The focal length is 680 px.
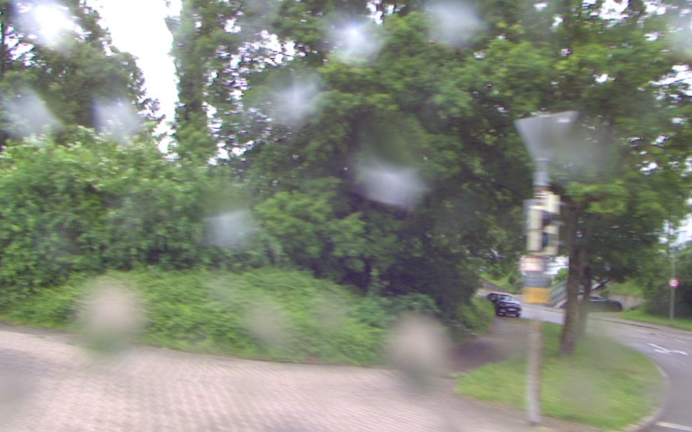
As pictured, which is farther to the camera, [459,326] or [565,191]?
[459,326]

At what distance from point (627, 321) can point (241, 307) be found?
42375 millimetres

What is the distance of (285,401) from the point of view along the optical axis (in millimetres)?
8728

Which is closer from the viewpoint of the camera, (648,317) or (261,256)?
(261,256)

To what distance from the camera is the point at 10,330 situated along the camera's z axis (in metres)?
12.0

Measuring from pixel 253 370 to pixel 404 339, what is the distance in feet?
22.8

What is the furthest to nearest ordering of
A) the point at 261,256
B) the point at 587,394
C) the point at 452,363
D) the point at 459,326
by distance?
the point at 459,326 → the point at 452,363 → the point at 261,256 → the point at 587,394

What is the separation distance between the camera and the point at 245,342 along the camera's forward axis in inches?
483

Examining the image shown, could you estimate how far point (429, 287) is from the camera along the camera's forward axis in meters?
22.0

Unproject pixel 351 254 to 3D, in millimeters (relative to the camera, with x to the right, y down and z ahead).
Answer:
(116, 887, 16287)

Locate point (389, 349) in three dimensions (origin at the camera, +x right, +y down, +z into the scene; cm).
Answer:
(104, 303, 1588)

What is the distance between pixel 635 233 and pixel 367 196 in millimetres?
7257

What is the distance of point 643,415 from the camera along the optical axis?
10882mm

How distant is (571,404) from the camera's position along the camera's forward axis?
10.5 metres

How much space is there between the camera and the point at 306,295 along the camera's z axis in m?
14.9

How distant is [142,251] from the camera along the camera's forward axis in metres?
13.9

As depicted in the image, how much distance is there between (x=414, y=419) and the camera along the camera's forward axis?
28.0 ft

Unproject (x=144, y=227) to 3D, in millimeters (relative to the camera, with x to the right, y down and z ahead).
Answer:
(-4116, 226, 14045)

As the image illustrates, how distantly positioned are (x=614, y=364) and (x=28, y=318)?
15.7m

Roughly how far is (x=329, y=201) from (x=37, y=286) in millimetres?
7133

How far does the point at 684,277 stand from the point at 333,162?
3543cm

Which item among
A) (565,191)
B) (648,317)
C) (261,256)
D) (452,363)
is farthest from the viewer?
(648,317)

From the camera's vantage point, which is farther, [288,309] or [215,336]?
[288,309]
